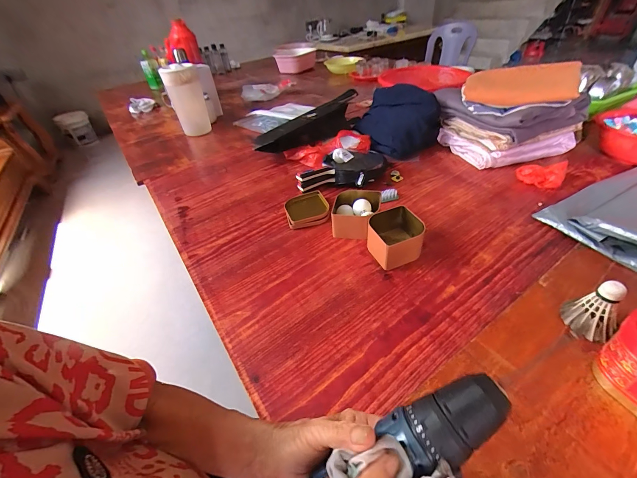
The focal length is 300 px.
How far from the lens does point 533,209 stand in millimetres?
661

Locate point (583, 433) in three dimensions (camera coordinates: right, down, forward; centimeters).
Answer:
(30.4, 22.3, 33.9)

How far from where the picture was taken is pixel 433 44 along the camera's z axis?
2332 millimetres

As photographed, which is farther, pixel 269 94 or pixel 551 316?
pixel 269 94

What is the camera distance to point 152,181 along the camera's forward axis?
0.90 meters

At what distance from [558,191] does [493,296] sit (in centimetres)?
41.7

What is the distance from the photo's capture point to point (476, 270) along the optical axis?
1.775 ft

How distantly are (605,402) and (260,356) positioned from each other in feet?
1.48

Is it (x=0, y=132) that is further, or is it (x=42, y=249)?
(x=0, y=132)

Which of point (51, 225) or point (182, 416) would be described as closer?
point (182, 416)

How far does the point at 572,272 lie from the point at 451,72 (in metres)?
1.25

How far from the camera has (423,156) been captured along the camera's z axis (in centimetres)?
88.0

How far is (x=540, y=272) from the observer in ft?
1.72

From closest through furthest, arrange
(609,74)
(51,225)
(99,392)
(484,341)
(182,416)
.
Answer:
(99,392) → (182,416) → (484,341) → (609,74) → (51,225)

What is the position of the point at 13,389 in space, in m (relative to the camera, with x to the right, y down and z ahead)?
(-0.189, 0.094, 0.183)

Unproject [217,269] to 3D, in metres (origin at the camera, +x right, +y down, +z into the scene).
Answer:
(-0.205, 0.061, 0.598)

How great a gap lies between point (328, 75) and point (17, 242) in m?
2.03

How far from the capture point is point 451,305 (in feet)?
1.60

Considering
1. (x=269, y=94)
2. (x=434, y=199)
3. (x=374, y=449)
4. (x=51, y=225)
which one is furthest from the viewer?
(x=51, y=225)

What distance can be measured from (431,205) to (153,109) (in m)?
1.49

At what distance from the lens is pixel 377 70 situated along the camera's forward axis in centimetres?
171.7

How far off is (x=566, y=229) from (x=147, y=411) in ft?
2.42

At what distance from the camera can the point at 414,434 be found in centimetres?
21.1
